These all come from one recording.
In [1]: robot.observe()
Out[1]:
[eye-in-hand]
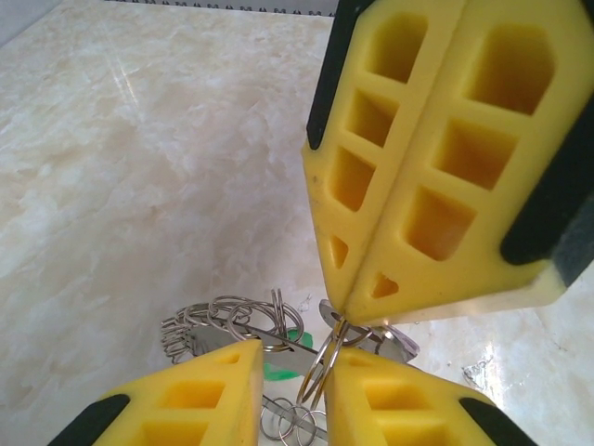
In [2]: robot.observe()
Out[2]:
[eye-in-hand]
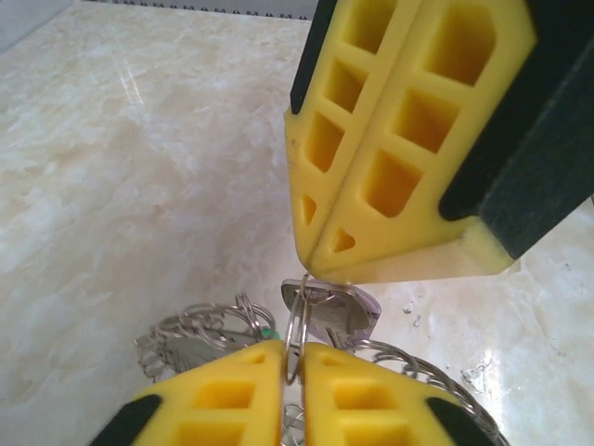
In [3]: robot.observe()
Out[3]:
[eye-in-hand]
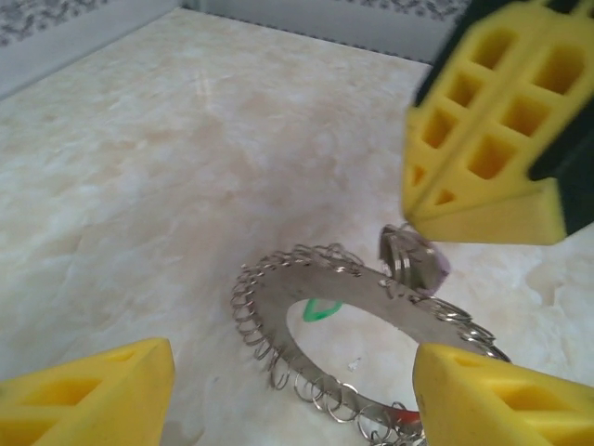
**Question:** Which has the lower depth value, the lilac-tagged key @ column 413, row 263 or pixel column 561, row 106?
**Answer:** pixel column 561, row 106

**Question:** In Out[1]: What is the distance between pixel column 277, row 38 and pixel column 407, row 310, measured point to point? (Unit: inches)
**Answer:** approx. 19.6 in

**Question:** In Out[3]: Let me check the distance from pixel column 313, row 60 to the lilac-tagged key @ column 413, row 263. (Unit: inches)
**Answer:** approx. 19.7 in

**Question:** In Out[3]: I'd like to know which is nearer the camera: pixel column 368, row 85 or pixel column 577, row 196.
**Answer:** pixel column 577, row 196

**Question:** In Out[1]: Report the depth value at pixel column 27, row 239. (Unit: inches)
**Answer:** approx. 11.7 in

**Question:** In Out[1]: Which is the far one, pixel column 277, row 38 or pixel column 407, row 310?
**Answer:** pixel column 277, row 38

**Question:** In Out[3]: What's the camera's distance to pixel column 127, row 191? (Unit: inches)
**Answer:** approx. 14.0 in

